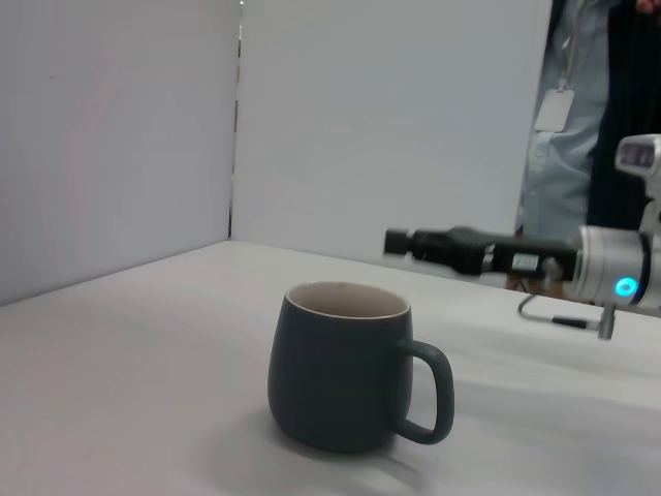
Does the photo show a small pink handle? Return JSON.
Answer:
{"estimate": false}
Is distance camera to the grey cup smaller than 270 millimeters? Return JSON.
Answer:
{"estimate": false}
How much distance lies between the spot at (195, 343) and the spot at (235, 432), point to point? (Unit: mm) Return JSON.
Answer:
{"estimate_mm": 154}
Point to a person, then give the depth in mm. Return JSON.
Answer:
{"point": [562, 125], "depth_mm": 1395}
